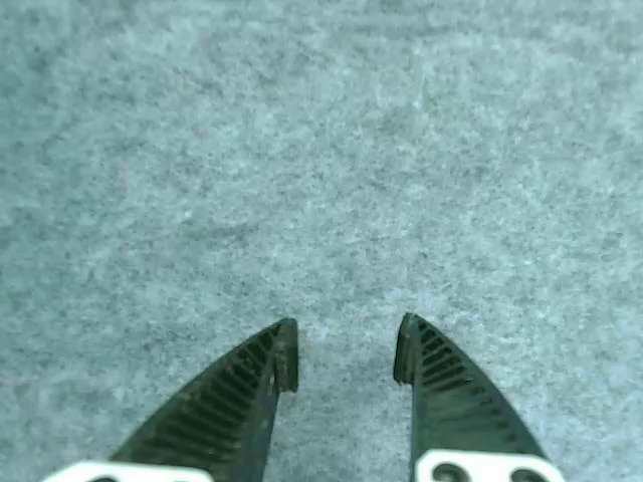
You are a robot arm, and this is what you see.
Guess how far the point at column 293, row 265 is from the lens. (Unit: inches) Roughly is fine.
5 in

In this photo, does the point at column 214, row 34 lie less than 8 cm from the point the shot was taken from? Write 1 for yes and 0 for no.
0

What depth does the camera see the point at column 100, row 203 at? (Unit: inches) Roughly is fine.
5 in

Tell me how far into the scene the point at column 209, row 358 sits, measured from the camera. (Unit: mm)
131 mm

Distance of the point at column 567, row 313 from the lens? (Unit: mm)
142 mm

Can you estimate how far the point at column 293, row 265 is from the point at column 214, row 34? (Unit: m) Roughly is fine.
0.07 m

